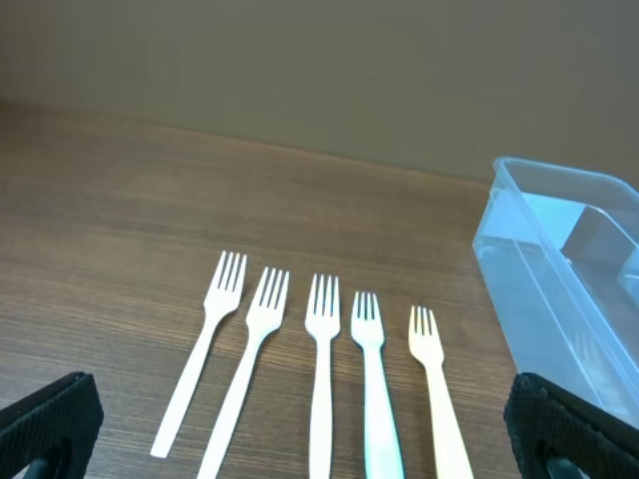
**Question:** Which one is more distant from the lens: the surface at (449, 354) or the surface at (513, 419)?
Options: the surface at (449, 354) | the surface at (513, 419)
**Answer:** the surface at (449, 354)

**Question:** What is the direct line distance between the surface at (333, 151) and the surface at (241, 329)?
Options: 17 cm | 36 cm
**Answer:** 36 cm

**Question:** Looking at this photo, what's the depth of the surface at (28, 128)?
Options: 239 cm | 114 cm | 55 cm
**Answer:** 55 cm

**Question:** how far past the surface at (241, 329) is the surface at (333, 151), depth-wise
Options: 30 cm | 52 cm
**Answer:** 30 cm

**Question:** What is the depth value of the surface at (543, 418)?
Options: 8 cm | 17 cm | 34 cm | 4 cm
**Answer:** 8 cm

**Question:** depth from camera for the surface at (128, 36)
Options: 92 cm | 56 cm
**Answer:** 56 cm

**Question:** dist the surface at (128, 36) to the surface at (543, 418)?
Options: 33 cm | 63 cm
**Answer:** 63 cm

